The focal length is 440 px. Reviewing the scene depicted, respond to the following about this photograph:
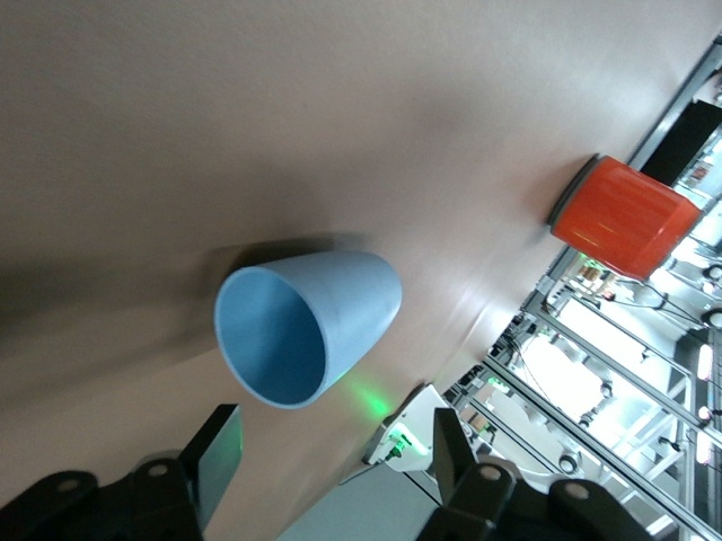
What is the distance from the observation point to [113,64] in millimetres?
129

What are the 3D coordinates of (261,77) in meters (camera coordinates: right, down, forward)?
(-0.040, -0.078, 0.170)

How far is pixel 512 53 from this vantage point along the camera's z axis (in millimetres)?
319

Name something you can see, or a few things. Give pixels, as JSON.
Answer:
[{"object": "cup", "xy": [309, 326]}]

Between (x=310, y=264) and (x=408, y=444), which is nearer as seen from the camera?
(x=310, y=264)

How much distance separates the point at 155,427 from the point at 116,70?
0.205m

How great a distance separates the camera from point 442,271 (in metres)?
0.513

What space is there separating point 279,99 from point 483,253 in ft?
1.547

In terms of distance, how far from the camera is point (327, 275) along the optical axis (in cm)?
22.6

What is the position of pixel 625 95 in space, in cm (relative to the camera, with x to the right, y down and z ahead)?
(41.8, -28.9, 69.4)

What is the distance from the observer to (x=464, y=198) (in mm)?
426

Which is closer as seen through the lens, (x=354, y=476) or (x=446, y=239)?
(x=446, y=239)

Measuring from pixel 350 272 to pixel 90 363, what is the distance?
0.428 feet

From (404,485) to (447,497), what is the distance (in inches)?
35.33

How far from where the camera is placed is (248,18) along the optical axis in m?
0.152

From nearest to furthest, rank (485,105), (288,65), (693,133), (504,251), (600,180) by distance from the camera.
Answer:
(288,65) → (485,105) → (504,251) → (600,180) → (693,133)

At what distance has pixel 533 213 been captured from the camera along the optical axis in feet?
2.296

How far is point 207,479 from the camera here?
12.5 centimetres
